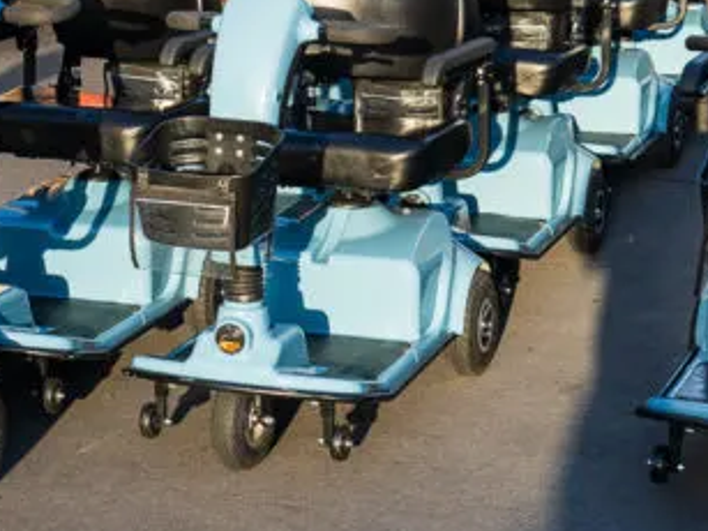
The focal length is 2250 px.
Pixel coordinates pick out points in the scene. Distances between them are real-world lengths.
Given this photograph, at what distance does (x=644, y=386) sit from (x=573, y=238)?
143 cm

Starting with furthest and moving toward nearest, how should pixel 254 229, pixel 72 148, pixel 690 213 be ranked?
pixel 690 213
pixel 72 148
pixel 254 229

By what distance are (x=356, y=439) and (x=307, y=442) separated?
4.8 inches

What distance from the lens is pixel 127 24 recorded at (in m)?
6.97

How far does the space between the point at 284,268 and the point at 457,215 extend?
1026 millimetres

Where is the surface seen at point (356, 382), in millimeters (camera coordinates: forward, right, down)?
(5283, 4, 270)

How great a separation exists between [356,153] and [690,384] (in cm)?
108

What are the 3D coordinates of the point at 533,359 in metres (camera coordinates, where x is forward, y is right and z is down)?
(6.24, 0.49, 0.25)

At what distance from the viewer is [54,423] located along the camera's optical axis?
559 cm

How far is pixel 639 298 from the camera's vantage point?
6.83 meters

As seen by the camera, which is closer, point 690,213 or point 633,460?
point 633,460

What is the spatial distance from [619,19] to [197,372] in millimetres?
3339

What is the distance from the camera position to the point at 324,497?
517 centimetres

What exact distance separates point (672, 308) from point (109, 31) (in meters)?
1.91

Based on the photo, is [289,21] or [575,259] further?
[575,259]

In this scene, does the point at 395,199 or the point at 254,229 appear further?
the point at 395,199

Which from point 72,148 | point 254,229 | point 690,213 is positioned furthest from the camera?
point 690,213

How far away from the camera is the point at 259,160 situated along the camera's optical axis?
524 cm

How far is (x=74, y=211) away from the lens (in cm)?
625

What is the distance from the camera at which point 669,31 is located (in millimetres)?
8944

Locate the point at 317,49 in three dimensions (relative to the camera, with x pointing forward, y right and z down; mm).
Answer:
(6313, -102, -605)

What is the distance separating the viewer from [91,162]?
6270 mm

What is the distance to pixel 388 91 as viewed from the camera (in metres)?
6.53
